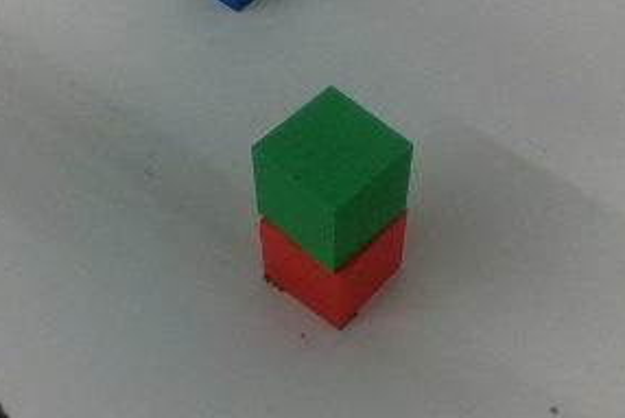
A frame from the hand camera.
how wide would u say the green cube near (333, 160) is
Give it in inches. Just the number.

2.6

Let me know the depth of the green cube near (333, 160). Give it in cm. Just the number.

40.1

